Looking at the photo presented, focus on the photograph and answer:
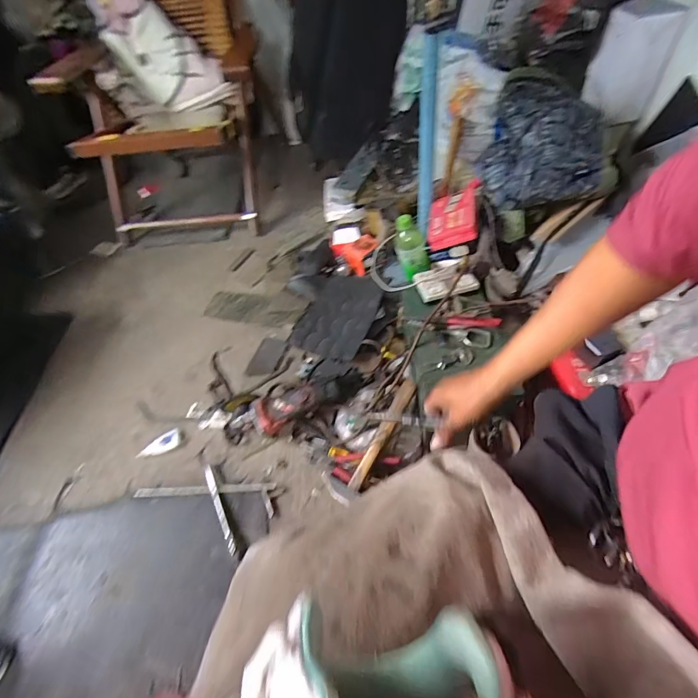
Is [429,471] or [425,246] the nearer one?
[429,471]

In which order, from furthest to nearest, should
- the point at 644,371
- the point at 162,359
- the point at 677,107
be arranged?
the point at 162,359 → the point at 677,107 → the point at 644,371

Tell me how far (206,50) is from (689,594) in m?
1.36

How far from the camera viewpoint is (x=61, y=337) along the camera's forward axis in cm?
100.5

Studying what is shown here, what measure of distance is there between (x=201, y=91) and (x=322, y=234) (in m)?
0.51

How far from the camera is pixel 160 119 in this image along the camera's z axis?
42.98 inches

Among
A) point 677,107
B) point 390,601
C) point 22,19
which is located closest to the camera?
point 390,601

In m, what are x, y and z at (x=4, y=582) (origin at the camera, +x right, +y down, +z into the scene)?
(-0.574, 0.389, 0.653)

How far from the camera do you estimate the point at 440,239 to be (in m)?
0.83

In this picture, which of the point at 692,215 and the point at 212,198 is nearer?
the point at 692,215

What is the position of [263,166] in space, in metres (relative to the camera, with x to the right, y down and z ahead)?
(-0.311, -0.665, 1.432)

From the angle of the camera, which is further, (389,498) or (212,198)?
(212,198)

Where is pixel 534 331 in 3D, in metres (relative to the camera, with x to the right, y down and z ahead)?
(0.203, -0.019, 0.429)

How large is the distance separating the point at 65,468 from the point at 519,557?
892 millimetres

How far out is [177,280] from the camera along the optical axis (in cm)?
112.4

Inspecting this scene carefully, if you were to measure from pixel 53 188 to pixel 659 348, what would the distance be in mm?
1641

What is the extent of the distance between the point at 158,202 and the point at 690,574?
5.061ft

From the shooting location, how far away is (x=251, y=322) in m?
1.02

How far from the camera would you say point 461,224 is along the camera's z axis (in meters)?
0.81

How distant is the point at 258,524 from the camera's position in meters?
0.69

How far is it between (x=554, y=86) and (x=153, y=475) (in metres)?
1.08

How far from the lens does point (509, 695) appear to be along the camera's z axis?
17.5 cm

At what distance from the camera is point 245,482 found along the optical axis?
0.75 metres
